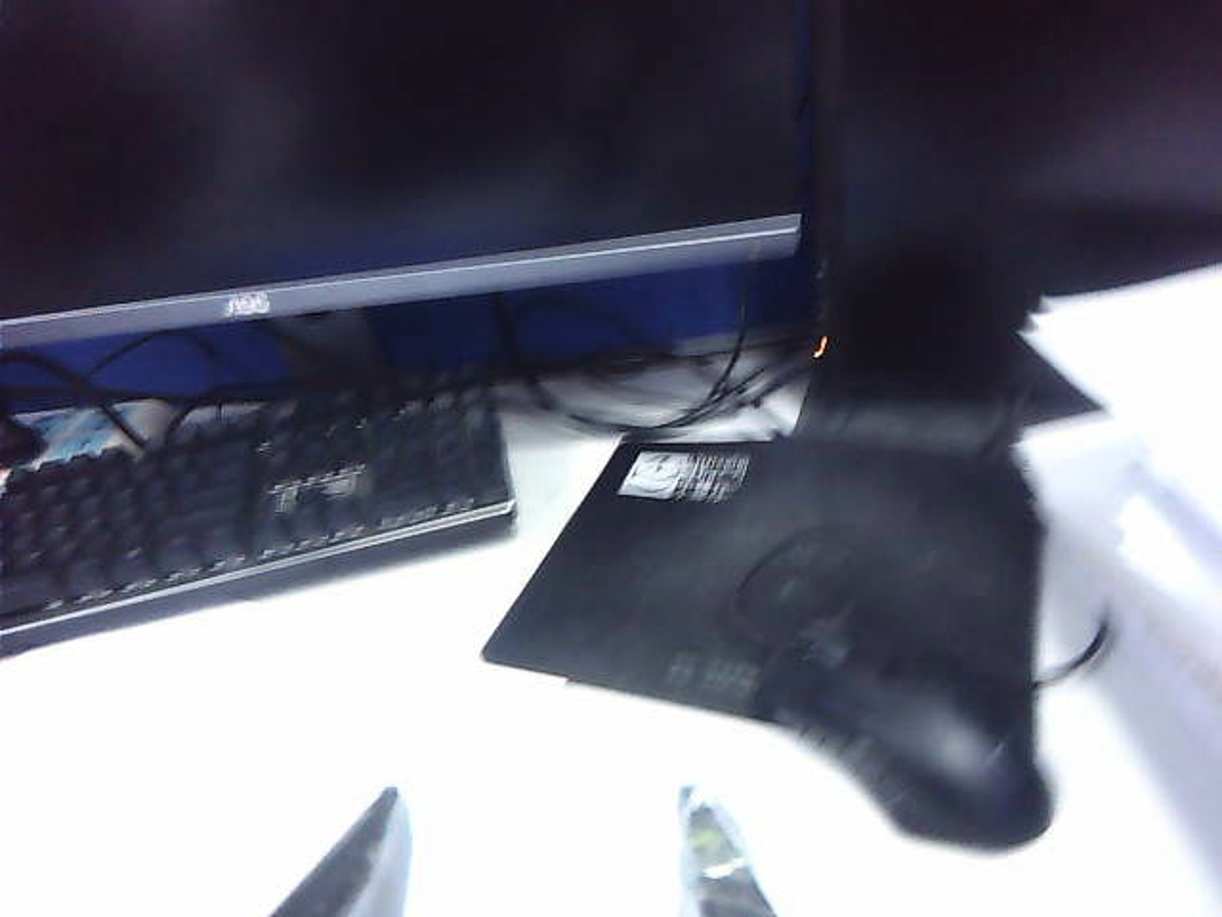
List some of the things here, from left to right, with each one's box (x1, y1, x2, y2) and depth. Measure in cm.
1. black keyboard: [0, 388, 514, 655]; 50.2 cm
2. black computer monitor: [0, 0, 804, 348]; 45.0 cm
3. black cable: [0, 352, 149, 451]; 61.7 cm
4. black cable: [6, 374, 348, 405]; 64.4 cm
5. black cable: [162, 376, 349, 443]; 64.0 cm
6. black mouse pad: [483, 441, 1041, 714]; 46.0 cm
7. black cable: [495, 269, 754, 436]; 61.3 cm
8. black cable: [516, 294, 682, 373]; 66.4 cm
9. black cable: [579, 334, 810, 411]; 65.0 cm
10. black cable: [580, 262, 758, 401]; 66.0 cm
11. black cable: [691, 361, 810, 434]; 60.2 cm
12. black computer mouse: [756, 627, 1052, 848]; 33.0 cm
13. black cable: [1033, 611, 1111, 690]; 38.2 cm

